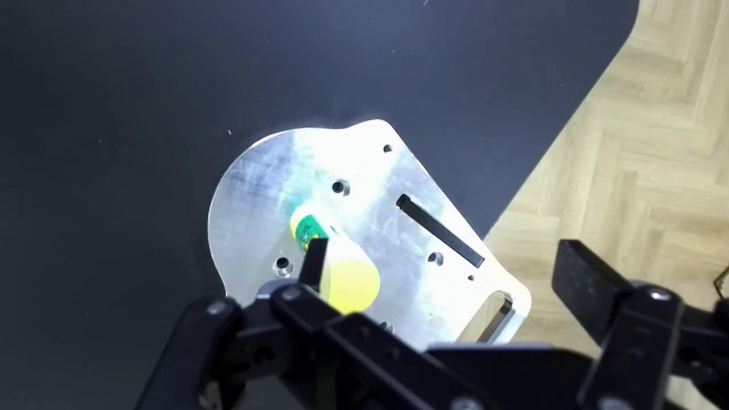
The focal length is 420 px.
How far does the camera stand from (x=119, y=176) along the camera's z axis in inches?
11.03

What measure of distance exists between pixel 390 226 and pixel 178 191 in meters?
0.16

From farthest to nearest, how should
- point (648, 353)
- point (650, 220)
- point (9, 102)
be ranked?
point (650, 220)
point (9, 102)
point (648, 353)

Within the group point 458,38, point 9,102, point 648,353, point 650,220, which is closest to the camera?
point 648,353

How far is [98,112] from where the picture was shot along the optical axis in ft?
0.89

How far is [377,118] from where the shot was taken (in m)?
0.32

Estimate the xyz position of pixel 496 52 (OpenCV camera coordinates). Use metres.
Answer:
(0.106, -0.126, 0.341)

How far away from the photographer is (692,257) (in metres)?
1.54

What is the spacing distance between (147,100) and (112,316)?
0.15 metres

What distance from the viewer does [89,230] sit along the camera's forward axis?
281mm

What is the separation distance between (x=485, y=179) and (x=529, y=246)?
1.06 meters

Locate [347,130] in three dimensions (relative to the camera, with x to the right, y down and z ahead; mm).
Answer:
(-14, -55, 301)

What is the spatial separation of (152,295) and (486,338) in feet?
0.92

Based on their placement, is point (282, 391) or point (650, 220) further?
point (650, 220)

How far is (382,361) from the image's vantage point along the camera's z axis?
0.270 feet

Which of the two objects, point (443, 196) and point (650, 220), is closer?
point (443, 196)

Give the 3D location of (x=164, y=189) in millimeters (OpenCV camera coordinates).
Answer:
(-140, -12, 290)

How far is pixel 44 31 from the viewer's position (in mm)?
254

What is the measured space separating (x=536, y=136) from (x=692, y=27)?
1.42 m

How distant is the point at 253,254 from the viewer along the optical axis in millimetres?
300

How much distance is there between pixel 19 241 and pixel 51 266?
0.02 meters

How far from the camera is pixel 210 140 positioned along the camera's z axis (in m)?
0.29

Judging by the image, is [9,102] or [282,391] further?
[282,391]
